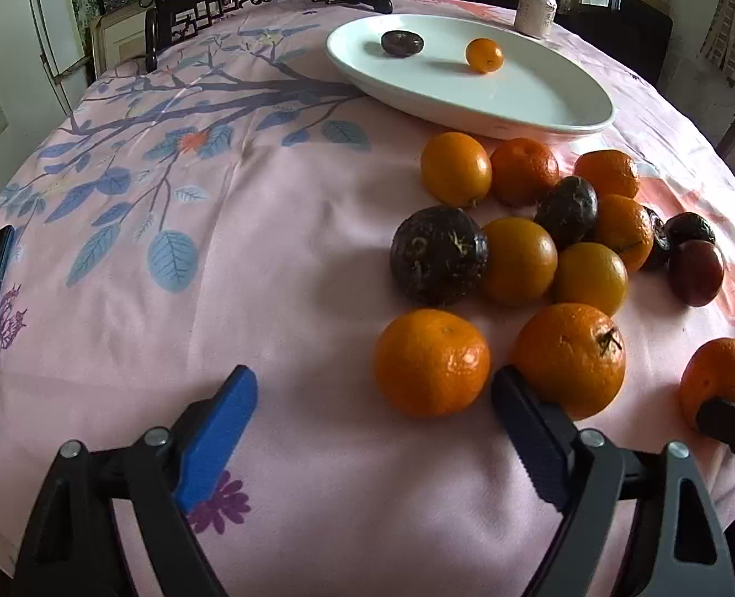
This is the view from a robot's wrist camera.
Input: What's the camera's distance to the mandarin at (569, 359)?
A: 9.1 cm B: 41.9 cm C: 19.5 cm
Output: A
Input: Can you see whether the point at (621, 220) or the point at (236, 76) is farther from the camera?
A: the point at (236, 76) B: the point at (621, 220)
Output: A
Input: Checking: how far is the point at (116, 116) from my camera right now?
A: 24.3 cm B: 15.0 cm
Output: A
Input: From where this photo was taken, how far away is the point at (586, 340)?
A: 25.1 cm B: 12.7 cm C: 17.9 cm D: 9.1 cm
Output: D
